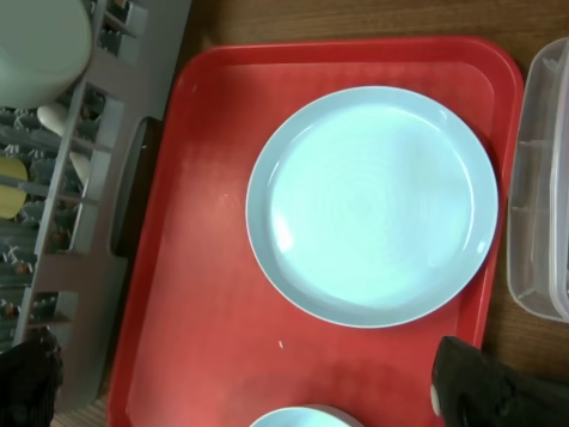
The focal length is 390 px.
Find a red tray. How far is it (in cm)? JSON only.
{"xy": [228, 357], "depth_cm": 34.3}
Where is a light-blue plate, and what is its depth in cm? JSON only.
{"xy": [372, 200], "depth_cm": 30.7}
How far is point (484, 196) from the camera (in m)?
0.265
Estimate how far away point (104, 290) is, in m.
0.386
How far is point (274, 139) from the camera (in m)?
0.334
